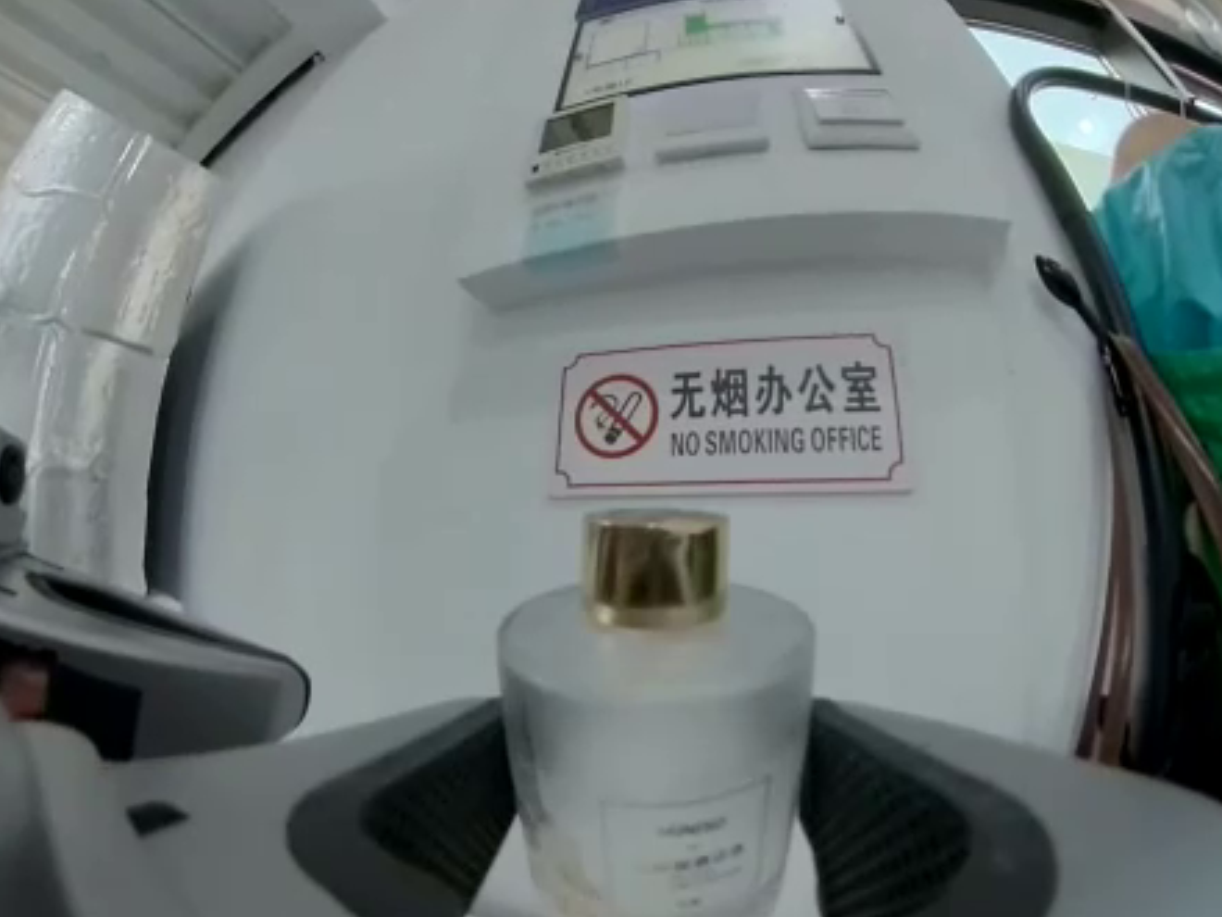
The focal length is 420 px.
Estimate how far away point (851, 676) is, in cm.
24.1
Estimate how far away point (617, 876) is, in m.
0.062
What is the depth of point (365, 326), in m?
0.390
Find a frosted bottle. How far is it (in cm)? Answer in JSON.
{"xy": [656, 732], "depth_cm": 5.5}
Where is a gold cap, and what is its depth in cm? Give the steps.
Position in the image: (656, 571)
Edges: (584, 569), (726, 569)
Size in the image = 726 - 584 = 142 px
Real size ≈ 2.6 cm
Distance = focal length * real size / size in the image = 420 * 2.6 / 142 = 7.7 cm
